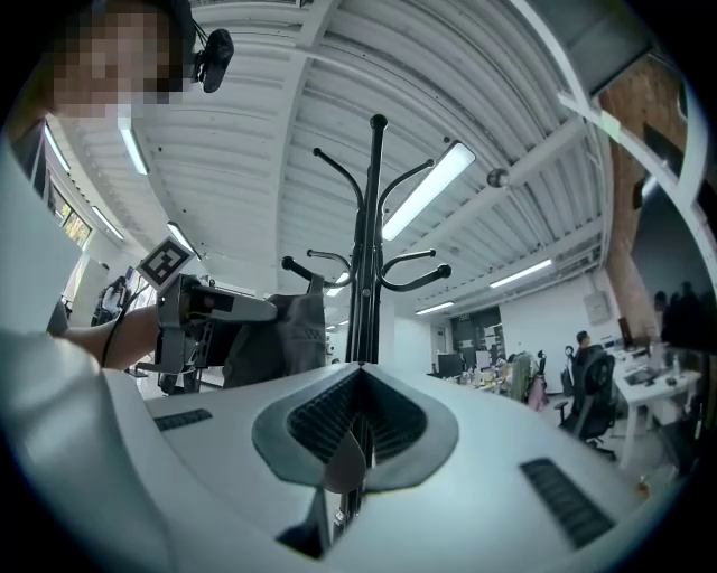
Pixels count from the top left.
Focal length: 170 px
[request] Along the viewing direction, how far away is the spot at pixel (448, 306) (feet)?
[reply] 13.0 ft
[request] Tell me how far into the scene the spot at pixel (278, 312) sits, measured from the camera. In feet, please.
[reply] 0.6 ft
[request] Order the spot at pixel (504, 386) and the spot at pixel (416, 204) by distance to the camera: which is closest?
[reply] the spot at pixel (416, 204)
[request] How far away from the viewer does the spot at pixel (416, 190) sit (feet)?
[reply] 4.1 ft
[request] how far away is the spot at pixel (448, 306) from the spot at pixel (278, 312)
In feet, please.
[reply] 14.6 ft
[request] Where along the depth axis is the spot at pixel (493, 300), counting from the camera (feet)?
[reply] 11.6 ft
